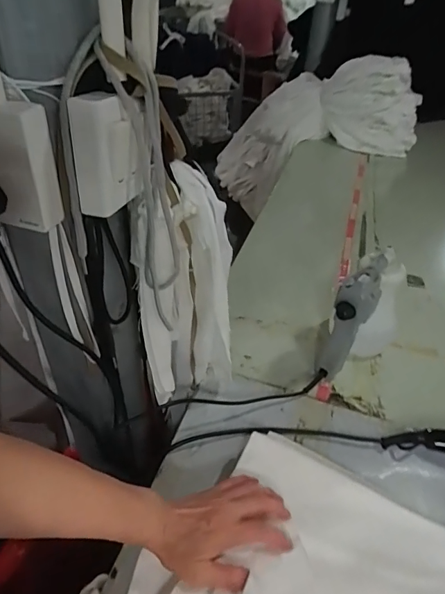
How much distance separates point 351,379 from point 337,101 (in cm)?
116.6

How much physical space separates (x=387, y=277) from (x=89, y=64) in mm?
518

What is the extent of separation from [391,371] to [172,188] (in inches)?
20.42

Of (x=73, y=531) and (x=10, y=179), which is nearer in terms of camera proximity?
(x=10, y=179)

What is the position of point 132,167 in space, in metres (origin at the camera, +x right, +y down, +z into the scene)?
(-0.073, -0.106, 0.339)

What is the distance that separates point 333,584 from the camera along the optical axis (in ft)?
1.369

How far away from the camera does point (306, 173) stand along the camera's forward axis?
1194 mm

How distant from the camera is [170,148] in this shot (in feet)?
1.316

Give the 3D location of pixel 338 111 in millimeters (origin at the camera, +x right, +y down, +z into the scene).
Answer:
(418, -668, 1492)

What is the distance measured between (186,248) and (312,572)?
1.169 feet

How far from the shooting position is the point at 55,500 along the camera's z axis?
1.177ft

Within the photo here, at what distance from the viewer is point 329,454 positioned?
0.582m

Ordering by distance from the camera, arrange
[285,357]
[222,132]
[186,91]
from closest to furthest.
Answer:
[285,357]
[186,91]
[222,132]

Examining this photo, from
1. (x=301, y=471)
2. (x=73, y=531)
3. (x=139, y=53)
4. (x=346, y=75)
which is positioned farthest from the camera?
(x=346, y=75)

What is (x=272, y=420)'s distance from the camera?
621 millimetres

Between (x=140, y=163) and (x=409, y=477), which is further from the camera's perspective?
(x=409, y=477)

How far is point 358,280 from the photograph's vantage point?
59.5 centimetres

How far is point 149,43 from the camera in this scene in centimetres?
31.3

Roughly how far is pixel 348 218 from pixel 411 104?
603 mm

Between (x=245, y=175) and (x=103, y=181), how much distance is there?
1491 mm

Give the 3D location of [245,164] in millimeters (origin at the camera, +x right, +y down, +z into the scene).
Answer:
(94, -552, 1721)

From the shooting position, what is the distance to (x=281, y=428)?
0.599 metres
